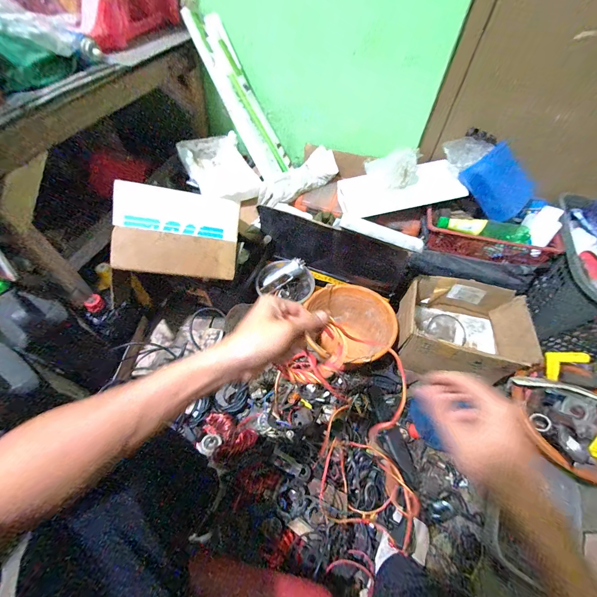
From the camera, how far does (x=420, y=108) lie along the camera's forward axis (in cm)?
84.9

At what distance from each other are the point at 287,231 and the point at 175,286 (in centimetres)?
40.7

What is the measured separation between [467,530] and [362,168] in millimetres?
957

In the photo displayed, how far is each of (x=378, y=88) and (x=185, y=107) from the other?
584 millimetres

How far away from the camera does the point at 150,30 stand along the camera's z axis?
69.2cm

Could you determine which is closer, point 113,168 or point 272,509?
point 272,509

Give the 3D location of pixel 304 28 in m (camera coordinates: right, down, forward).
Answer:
(0.016, -0.723, 0.758)

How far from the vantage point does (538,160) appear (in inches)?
32.43

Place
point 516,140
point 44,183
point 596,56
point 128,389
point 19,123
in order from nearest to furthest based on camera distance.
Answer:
point 128,389
point 19,123
point 44,183
point 596,56
point 516,140

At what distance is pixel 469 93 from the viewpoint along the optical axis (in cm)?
75.5

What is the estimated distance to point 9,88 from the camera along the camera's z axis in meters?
0.52

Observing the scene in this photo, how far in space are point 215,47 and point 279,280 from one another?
0.62m

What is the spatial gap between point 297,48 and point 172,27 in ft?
1.06

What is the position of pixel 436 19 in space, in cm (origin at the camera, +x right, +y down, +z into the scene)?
(35.3, -71.4, 72.3)

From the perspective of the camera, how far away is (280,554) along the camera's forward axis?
564 millimetres

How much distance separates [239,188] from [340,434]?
0.80 m

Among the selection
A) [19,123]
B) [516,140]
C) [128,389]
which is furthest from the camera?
[516,140]

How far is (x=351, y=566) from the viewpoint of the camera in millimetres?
570

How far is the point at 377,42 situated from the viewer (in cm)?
78.2

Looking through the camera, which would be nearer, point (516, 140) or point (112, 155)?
point (112, 155)

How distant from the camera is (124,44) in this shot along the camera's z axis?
65.5 cm

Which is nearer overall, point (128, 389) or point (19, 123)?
point (128, 389)

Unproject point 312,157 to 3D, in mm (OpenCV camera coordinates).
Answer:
(48, -468, 939)
